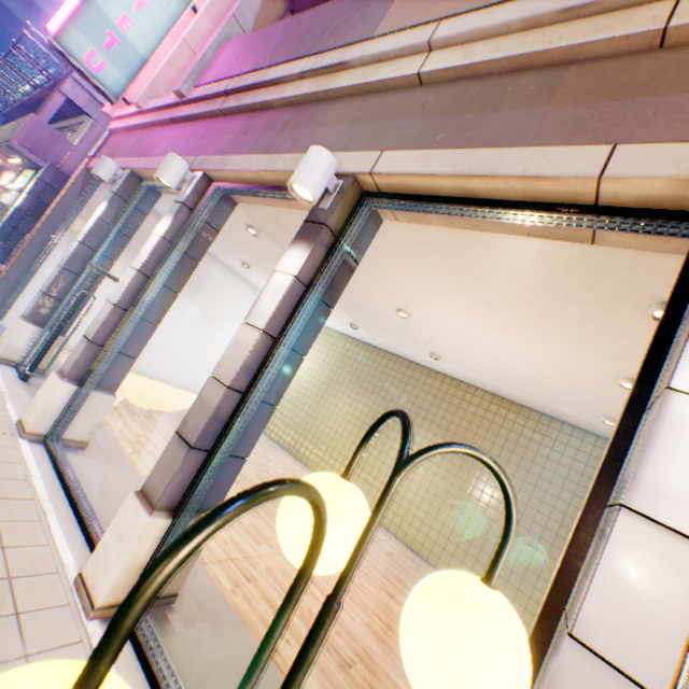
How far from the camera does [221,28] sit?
6.19m

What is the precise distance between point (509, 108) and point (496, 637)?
127 inches

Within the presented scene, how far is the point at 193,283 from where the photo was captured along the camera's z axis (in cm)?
1119

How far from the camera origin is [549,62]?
2576 millimetres

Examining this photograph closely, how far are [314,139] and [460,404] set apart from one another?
24.7 feet

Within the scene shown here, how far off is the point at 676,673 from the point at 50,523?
455cm

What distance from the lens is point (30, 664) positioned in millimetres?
391

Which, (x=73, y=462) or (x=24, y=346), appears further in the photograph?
(x=24, y=346)

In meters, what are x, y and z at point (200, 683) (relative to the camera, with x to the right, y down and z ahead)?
(-1.08, 2.55, 2.60)

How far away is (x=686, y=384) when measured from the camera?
5.01 ft

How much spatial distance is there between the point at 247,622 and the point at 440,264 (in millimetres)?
4411

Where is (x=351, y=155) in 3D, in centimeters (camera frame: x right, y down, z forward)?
(7, -184, 336)

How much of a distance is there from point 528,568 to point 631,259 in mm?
7262

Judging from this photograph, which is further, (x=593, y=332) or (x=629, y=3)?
(x=593, y=332)

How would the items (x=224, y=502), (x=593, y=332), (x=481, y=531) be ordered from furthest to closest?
(x=481, y=531)
(x=593, y=332)
(x=224, y=502)

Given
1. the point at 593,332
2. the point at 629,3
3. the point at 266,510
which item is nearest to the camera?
the point at 629,3

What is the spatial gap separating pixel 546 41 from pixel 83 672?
3.81 m

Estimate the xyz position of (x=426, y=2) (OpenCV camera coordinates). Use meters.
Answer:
(0.82, -3.39, 3.41)

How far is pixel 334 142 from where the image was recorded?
3604mm

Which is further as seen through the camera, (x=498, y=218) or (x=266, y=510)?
(x=266, y=510)

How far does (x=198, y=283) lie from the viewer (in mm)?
11320

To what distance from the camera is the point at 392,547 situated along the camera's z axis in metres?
7.84

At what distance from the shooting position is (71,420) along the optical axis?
4.68 m
